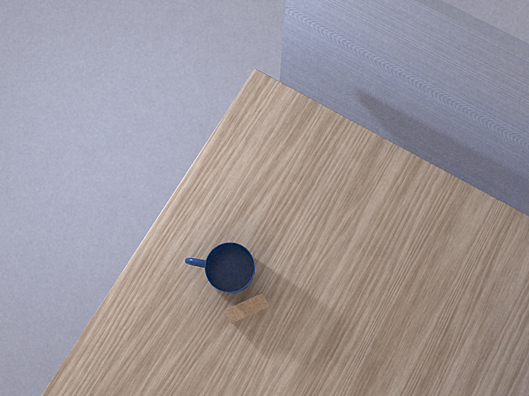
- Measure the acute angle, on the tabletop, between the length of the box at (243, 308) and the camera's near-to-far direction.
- ~64 degrees
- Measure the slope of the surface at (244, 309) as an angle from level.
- ~0 degrees
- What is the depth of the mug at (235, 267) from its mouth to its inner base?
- ~6.1 cm
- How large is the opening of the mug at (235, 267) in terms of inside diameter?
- ~7.5 cm
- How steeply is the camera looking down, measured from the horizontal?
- ~77 degrees
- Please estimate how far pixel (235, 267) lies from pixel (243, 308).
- ~7.4 cm
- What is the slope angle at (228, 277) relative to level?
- ~0 degrees
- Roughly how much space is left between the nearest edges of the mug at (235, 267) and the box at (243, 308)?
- ~1.6 cm
